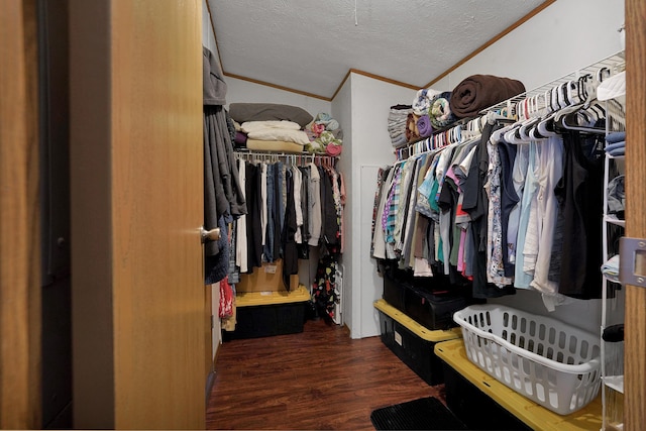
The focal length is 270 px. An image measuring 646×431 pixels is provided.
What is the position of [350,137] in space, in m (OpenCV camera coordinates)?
(0.23, -0.66, 2.28)

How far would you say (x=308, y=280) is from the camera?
2844 mm

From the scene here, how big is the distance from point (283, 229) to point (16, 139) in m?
1.95

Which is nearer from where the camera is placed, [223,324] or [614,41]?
[614,41]

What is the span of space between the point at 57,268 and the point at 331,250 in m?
2.21

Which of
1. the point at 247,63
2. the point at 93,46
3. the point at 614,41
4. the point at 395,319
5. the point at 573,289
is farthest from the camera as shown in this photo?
the point at 247,63

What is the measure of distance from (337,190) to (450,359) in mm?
1453

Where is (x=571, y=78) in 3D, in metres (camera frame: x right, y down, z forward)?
(1.21, -0.67, 1.31)

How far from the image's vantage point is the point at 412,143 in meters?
2.12

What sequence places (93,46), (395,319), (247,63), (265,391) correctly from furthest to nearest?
(247,63), (395,319), (265,391), (93,46)

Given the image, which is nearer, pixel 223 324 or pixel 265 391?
pixel 265 391

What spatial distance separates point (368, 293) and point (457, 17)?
2.00 metres

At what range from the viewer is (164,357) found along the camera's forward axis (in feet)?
1.51

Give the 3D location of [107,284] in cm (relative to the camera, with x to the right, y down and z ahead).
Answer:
(-23, 7, 29)

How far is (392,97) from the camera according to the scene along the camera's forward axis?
92.5 inches

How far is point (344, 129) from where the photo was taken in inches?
96.8

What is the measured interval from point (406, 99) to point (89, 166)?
2527 millimetres

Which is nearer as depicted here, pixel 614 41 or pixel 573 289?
pixel 573 289

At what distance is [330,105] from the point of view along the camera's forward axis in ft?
9.43

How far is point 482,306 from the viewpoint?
1.64 m

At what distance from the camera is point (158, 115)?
45cm

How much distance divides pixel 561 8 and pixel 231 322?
2.71 meters

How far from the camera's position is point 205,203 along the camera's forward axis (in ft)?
3.32
